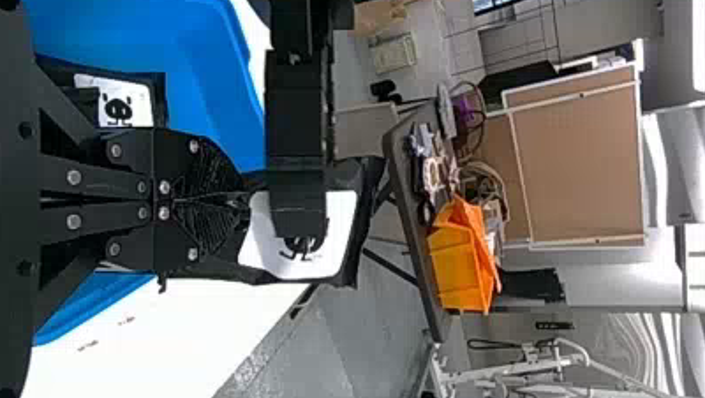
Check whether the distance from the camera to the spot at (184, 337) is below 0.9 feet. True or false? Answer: false
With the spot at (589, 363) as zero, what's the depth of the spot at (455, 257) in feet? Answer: -5.3 feet
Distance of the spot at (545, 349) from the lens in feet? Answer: 10.2 feet
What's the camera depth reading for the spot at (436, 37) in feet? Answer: 10.1 feet
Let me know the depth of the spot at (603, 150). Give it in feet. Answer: 9.5 feet
